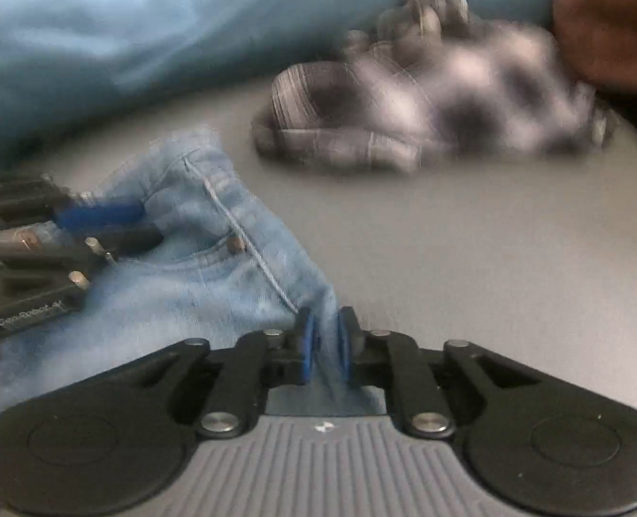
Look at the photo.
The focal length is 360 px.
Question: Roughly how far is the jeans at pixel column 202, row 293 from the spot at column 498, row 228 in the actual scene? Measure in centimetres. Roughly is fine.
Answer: 17

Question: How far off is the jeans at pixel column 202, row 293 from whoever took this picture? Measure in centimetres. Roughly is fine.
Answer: 15

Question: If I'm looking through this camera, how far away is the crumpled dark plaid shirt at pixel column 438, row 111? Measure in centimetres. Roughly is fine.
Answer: 19

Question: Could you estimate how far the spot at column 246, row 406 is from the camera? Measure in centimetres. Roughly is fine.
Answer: 6

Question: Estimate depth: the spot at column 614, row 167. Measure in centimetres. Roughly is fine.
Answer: 22

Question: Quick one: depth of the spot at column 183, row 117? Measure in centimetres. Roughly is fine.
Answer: 25

